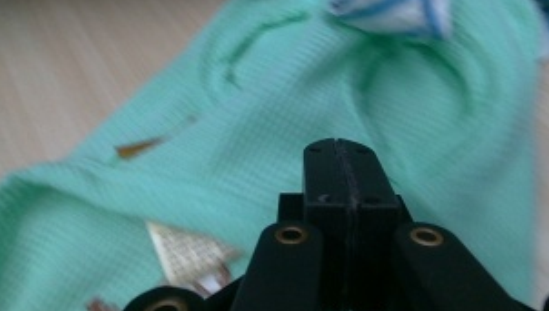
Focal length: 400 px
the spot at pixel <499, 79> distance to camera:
15 centimeters
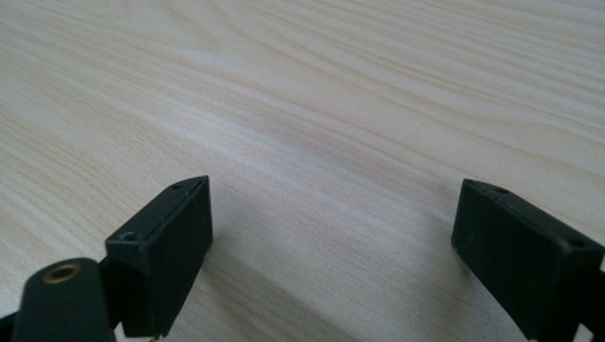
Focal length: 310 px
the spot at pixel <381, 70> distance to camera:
14 centimeters
